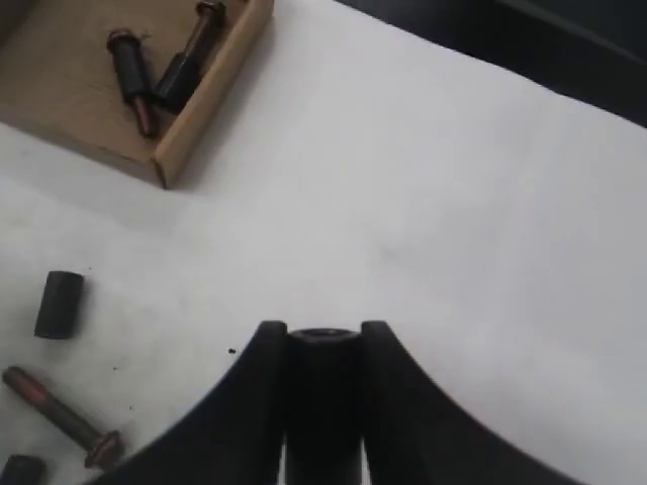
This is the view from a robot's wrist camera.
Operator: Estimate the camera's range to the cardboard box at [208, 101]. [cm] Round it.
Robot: 29
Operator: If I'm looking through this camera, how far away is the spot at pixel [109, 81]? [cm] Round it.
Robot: 32
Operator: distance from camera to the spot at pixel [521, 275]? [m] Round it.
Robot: 0.30
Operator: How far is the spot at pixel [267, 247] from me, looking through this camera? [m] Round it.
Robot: 0.29
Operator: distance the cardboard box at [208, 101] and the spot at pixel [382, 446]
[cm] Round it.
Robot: 24
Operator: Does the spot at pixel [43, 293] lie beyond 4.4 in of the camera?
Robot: yes
